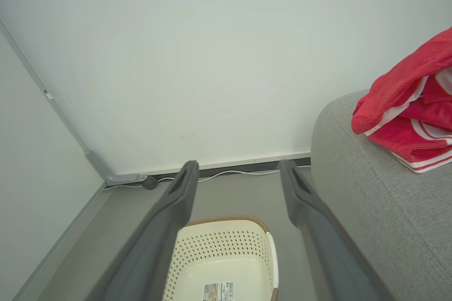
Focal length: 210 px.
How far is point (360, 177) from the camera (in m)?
0.297
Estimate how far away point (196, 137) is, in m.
0.722
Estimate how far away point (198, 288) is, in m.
0.484
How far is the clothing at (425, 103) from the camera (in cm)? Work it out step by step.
Physical size ≈ 14.8 cm
Edge pixels: (425, 43), (425, 171)
Size in pixels = 171 - 43 = 128 px
Depth = focal length * physical size / size in pixels = 210 * 14.8 / 128 = 24.3 cm
